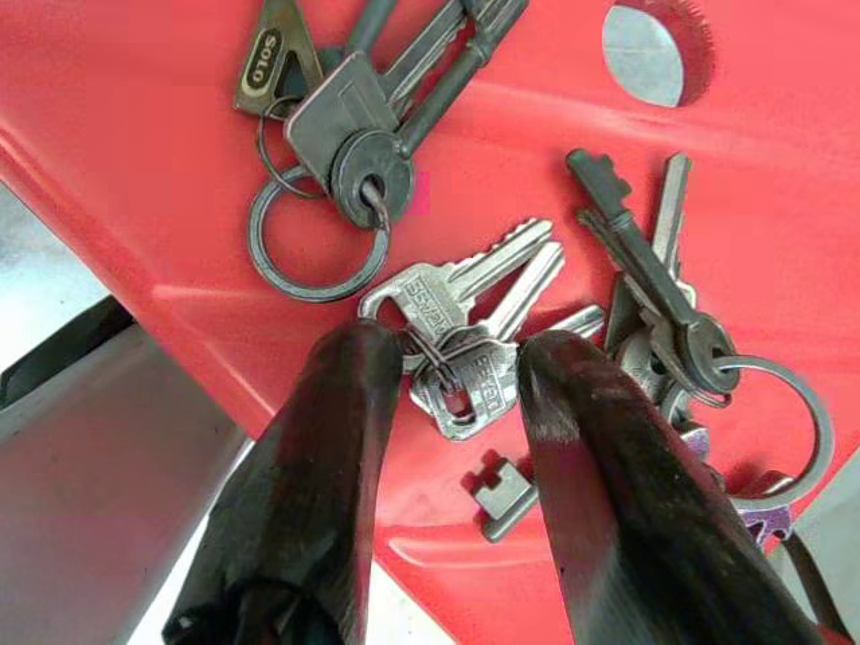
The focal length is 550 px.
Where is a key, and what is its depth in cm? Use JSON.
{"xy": [700, 336], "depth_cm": 12.0}
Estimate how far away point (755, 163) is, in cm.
14.0
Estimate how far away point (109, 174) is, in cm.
9.7
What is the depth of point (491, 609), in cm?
13.0
